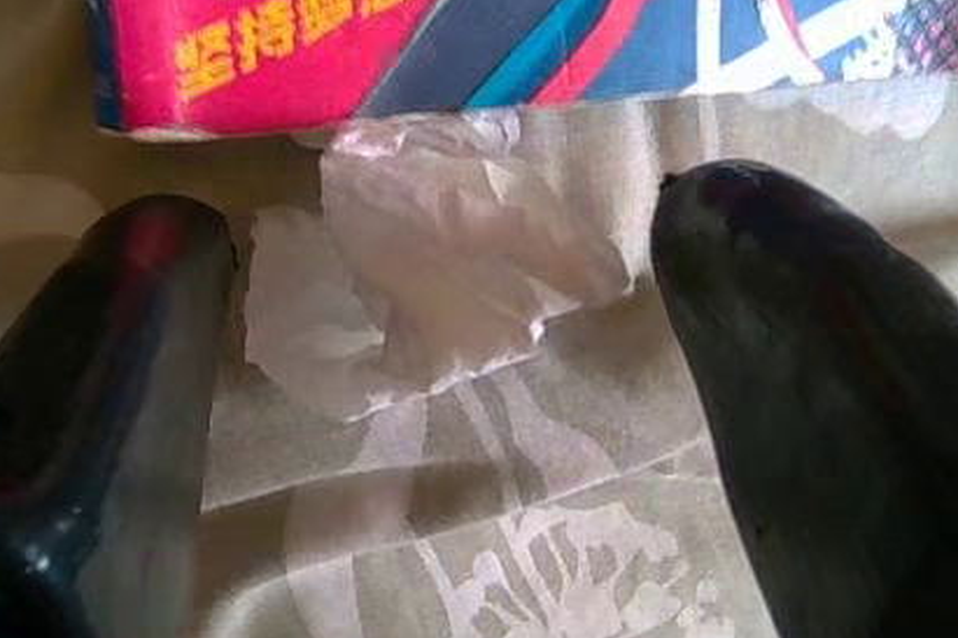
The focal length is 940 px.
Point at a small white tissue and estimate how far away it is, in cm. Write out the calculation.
Position in the image: (404, 185)
Edges: (254, 362), (541, 175)
Size in the image = √((541 − 254)² + (362 − 175)²) = 343 px
Real size ≈ 4.0 cm
Distance from the camera = focal length × real size / size in the image = 940 × 4.0 / 343 = 11.0 cm
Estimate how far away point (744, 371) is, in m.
0.085
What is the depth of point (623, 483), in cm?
13.4
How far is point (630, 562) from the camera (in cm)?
14.3
